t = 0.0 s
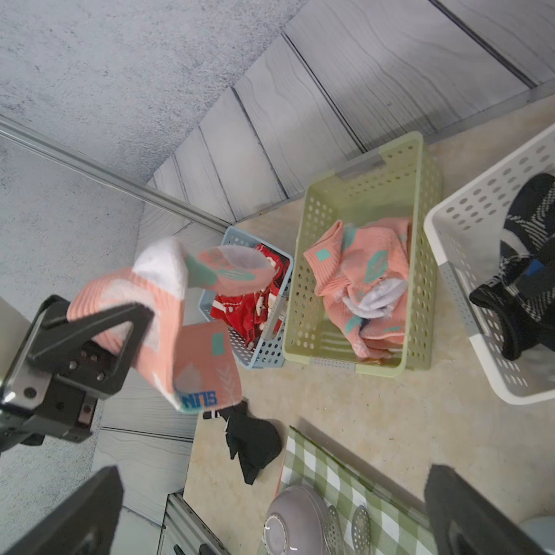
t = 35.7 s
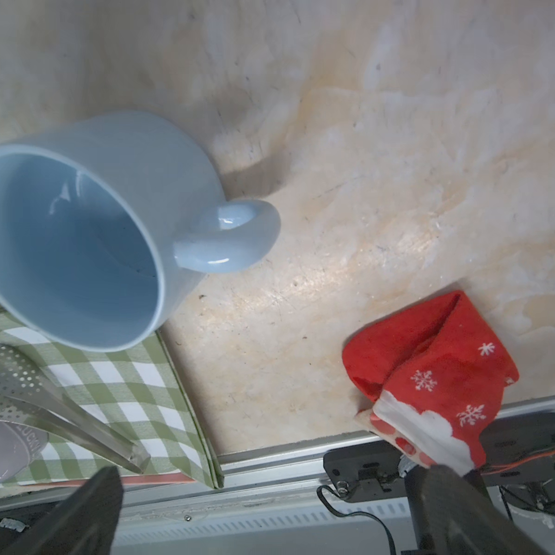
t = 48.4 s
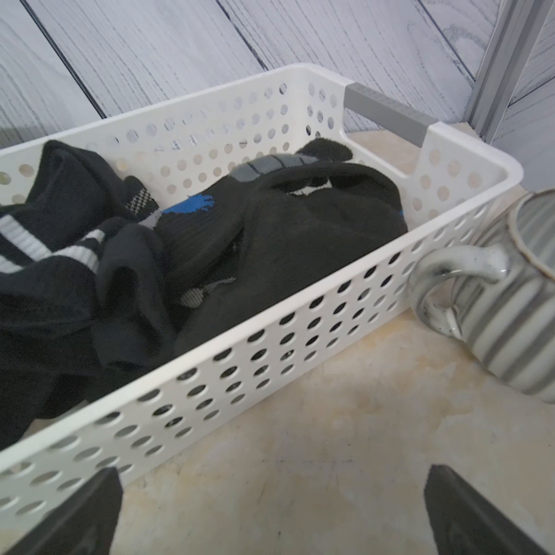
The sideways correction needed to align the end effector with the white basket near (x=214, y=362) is 2.3cm left.
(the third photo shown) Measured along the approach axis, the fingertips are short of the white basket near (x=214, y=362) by 2.9cm.
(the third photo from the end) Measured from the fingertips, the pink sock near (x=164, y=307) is 14.1cm away.
